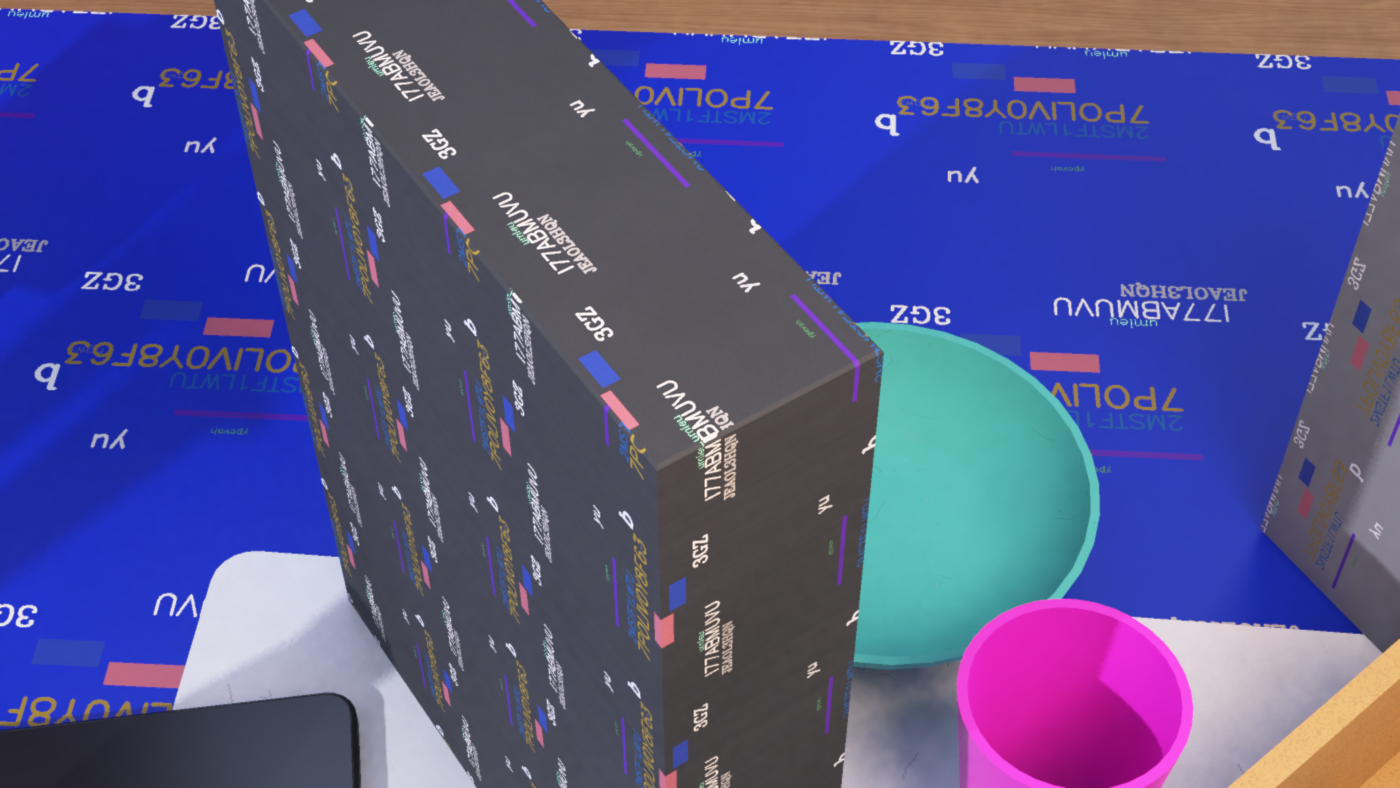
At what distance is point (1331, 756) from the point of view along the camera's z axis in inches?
23.99

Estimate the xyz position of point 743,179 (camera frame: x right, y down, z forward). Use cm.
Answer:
(1.8, -8.7, 85.1)

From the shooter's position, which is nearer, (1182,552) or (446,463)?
(446,463)

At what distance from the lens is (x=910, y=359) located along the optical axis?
750mm

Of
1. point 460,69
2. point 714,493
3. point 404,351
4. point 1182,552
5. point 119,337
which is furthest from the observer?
point 119,337

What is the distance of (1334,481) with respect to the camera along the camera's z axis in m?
0.69

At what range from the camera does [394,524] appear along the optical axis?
0.60m

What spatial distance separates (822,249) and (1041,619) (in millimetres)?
256

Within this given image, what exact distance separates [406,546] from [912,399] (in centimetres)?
22.4

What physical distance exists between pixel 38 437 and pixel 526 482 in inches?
14.06

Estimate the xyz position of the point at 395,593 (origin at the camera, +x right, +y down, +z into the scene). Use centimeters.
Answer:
(-9.4, 6.1, 64.5)

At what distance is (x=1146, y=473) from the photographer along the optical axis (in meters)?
0.75

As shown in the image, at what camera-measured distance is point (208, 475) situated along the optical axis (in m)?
0.75

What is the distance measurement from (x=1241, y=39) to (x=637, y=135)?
1.75 m

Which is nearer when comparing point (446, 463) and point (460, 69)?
point (460, 69)

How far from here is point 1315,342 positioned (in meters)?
0.79

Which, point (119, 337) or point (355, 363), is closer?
point (355, 363)

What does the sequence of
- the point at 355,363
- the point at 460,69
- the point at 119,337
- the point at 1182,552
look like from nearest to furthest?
the point at 460,69
the point at 355,363
the point at 1182,552
the point at 119,337

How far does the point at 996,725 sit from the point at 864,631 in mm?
81

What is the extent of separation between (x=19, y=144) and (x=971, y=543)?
1.405ft

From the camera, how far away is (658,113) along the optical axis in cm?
87.7

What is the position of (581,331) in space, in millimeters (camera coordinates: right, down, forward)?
(-23, -12, 414)

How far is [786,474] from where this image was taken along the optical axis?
42.1cm
